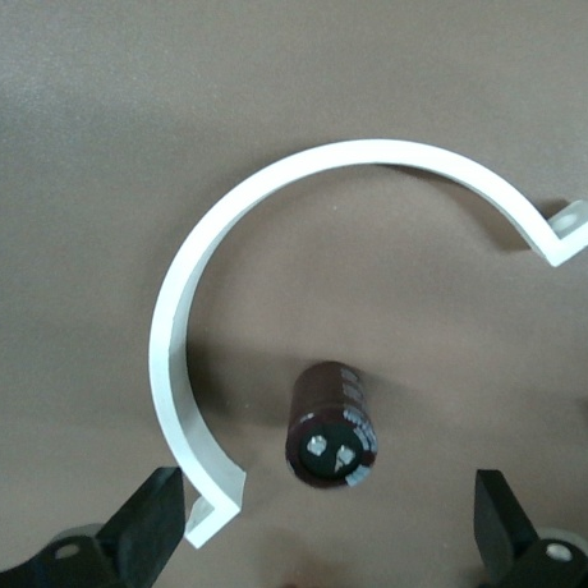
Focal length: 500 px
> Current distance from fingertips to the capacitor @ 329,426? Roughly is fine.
1 inch.
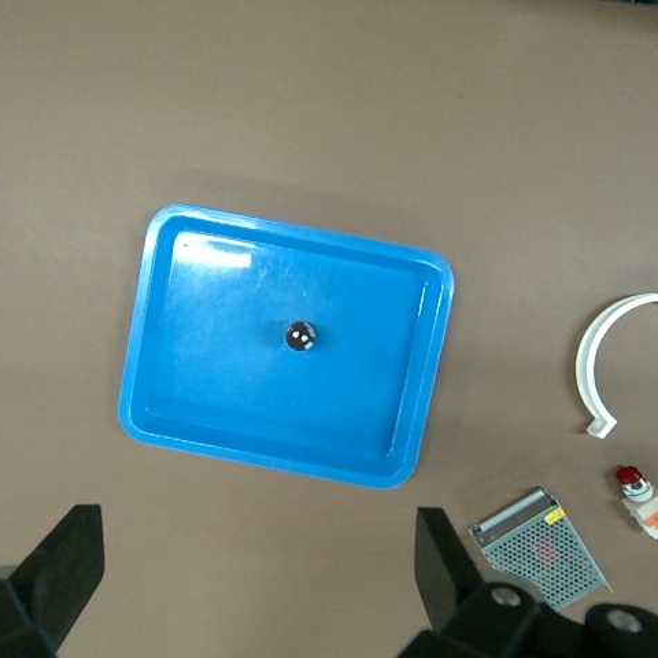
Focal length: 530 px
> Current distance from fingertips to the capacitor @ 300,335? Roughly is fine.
15 inches.
